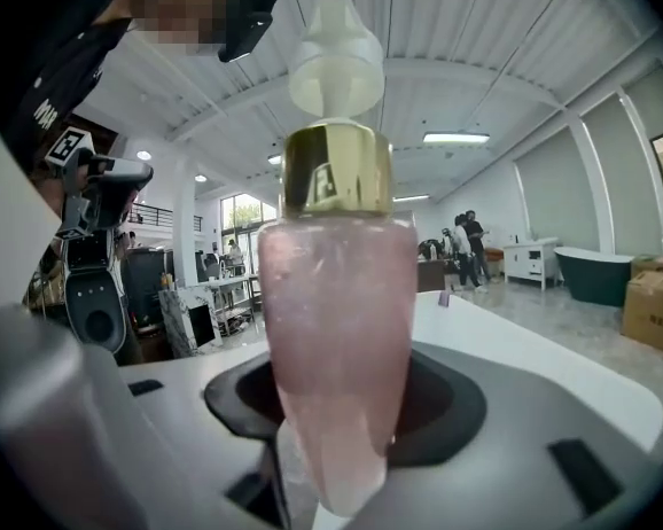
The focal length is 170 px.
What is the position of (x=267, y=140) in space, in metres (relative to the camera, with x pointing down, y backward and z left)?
(-1.925, -2.269, 1.020)

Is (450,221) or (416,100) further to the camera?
(450,221)

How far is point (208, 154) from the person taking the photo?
88.28 inches

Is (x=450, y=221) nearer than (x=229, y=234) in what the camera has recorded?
Yes

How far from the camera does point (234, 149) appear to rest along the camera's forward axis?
231.3 cm

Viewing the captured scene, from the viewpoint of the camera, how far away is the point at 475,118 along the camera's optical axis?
1646 mm

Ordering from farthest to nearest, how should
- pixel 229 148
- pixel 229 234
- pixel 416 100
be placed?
pixel 229 234 > pixel 229 148 > pixel 416 100

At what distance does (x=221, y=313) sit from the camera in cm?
249.4

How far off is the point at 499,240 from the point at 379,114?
373.8 cm

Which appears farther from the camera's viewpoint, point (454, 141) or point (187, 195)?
point (454, 141)

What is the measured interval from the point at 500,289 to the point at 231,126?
501.3cm

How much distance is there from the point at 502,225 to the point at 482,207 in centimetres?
78.4

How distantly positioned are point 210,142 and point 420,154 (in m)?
3.674

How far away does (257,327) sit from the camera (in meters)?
2.587

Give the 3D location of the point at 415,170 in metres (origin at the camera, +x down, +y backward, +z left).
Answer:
(-2.297, -3.596, -2.036)

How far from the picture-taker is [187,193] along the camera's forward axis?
1.928 m

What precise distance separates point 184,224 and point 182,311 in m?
1.176

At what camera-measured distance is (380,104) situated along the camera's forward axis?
1.687m

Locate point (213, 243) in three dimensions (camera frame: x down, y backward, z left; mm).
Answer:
(-827, -6430, 4860)

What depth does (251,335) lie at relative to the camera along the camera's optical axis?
2279 millimetres

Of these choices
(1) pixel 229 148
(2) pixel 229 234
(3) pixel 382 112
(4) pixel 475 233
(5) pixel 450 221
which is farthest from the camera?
(2) pixel 229 234

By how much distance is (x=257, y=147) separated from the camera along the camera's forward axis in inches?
93.76

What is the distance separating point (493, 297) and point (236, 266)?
6.453 meters
